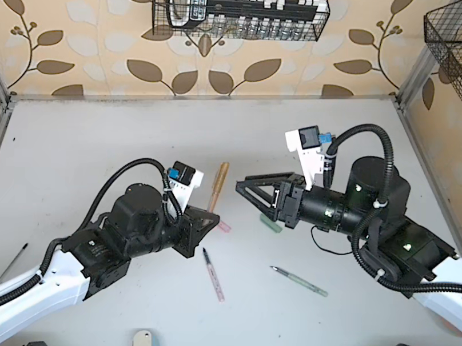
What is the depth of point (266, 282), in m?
0.886
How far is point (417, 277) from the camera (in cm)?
50.0
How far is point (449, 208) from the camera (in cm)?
104.7
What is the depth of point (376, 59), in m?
1.154
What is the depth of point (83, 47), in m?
1.125
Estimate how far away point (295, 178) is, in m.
0.626
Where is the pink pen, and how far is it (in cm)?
(216, 283), 88.2 cm
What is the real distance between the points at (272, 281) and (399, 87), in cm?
72.4
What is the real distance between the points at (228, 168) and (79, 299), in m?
0.329
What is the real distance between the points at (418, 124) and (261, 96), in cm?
45.4
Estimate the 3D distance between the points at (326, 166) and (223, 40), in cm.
59.6
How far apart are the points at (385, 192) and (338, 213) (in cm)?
10.7
